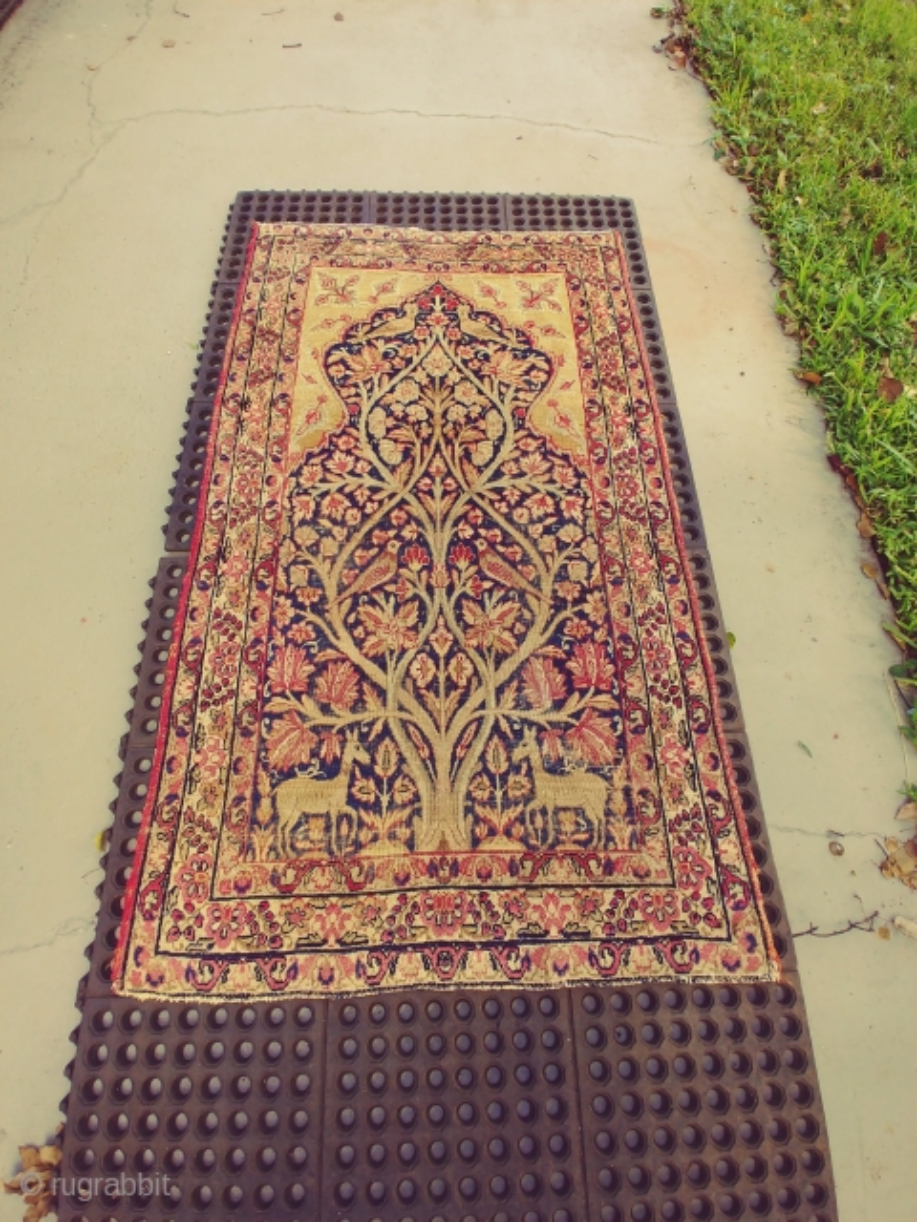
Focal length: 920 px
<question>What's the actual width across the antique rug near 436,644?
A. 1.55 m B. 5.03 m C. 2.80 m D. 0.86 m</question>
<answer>D</answer>
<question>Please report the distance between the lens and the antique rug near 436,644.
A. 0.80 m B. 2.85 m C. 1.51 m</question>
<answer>C</answer>
